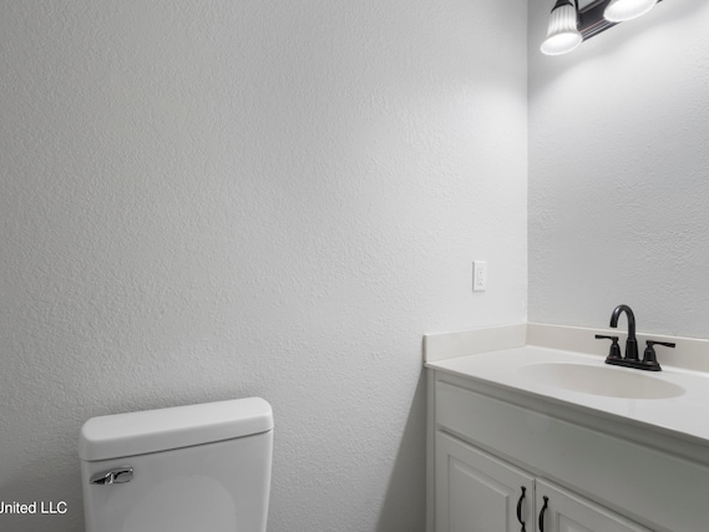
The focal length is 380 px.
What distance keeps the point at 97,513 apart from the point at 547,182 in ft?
5.91

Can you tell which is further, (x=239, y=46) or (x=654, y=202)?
(x=654, y=202)

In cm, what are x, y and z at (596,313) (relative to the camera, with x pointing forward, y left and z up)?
(145, -93, -18)

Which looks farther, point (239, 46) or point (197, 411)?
point (239, 46)

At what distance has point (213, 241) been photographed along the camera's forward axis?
1.01 m

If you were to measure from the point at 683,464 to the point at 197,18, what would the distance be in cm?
153

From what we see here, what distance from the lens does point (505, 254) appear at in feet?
5.27

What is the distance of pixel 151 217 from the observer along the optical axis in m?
0.94

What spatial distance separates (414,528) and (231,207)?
125 cm

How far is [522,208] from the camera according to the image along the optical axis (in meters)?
1.67

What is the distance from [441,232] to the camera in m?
1.41

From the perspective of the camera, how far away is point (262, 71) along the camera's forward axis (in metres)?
1.09

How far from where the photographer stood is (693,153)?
1.21 m

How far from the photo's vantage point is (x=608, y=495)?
0.86 m

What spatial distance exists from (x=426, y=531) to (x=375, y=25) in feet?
5.84

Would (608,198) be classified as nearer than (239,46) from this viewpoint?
No

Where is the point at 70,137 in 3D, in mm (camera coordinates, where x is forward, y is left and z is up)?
(865, 649, 293)

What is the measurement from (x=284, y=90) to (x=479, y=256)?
3.10 feet

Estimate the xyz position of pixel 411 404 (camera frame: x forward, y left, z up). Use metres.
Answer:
(1.34, -0.20, -0.49)

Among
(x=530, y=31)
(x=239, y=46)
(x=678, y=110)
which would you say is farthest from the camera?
(x=530, y=31)

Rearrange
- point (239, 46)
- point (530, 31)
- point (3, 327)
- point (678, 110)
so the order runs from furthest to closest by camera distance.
point (530, 31), point (678, 110), point (239, 46), point (3, 327)

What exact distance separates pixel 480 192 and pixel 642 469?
1.03 meters

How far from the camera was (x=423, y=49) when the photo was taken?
54.4 inches
